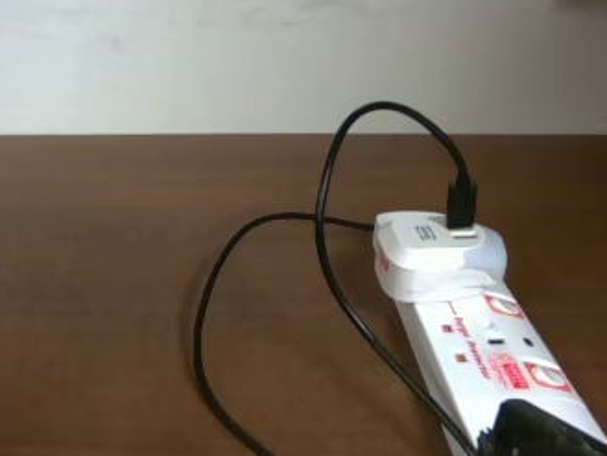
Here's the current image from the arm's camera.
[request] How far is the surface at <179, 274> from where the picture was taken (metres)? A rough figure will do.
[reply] About 0.40 metres.
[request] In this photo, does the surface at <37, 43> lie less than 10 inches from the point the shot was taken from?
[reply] No.
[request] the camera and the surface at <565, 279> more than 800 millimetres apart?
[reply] No.
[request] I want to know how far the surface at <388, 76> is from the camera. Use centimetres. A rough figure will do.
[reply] About 61 centimetres.
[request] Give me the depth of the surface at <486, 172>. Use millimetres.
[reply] About 576 millimetres.
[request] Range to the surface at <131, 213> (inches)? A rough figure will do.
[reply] About 18 inches.
